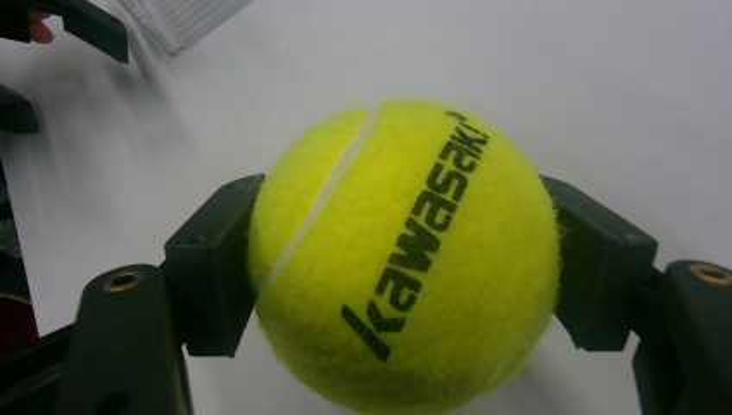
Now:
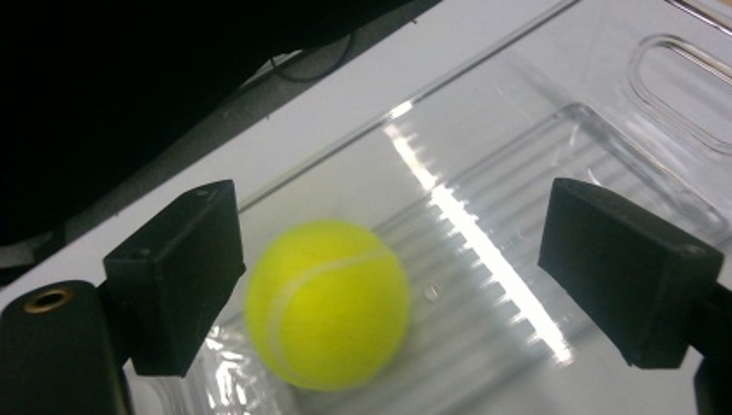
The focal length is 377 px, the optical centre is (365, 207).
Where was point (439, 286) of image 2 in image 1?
out of view
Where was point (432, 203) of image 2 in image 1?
out of view
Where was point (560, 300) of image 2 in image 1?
out of view
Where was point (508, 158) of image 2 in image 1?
out of view
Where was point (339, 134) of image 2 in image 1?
out of view
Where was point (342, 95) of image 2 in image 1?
out of view
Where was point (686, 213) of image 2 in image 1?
out of view
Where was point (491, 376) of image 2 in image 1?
out of view
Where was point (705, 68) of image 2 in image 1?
out of view
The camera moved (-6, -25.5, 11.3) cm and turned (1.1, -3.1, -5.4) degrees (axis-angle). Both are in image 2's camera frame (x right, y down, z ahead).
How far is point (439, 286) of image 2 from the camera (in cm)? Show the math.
Same point in image 1: out of view, so can't triangulate
Estimated depth ≈ 18.3 cm
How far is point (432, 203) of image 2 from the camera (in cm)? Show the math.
Same point in image 1: out of view, so can't triangulate
Estimated depth ≈ 20.5 cm
